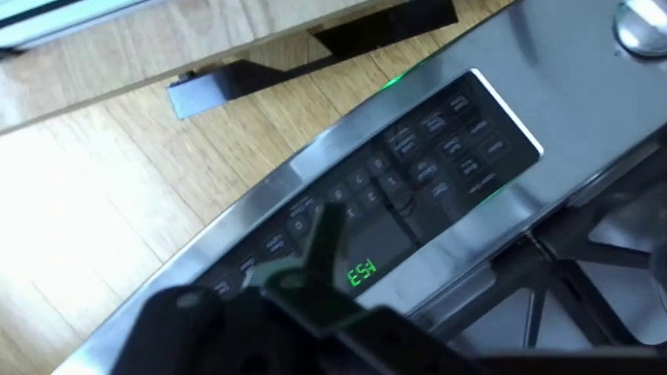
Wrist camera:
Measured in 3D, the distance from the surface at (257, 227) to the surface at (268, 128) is 98 centimeters.
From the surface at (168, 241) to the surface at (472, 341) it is 120 centimeters.
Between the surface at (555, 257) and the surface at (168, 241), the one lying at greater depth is the surface at (168, 241).
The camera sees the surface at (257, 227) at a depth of 45 centimeters.
